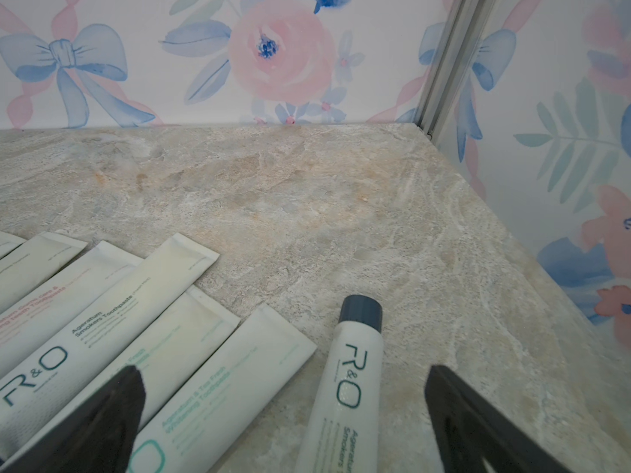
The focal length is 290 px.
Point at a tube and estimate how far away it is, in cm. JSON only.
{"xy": [214, 407], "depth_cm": 15.3}
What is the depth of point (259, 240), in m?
0.261
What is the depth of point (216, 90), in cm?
40.4
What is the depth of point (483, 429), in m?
0.067
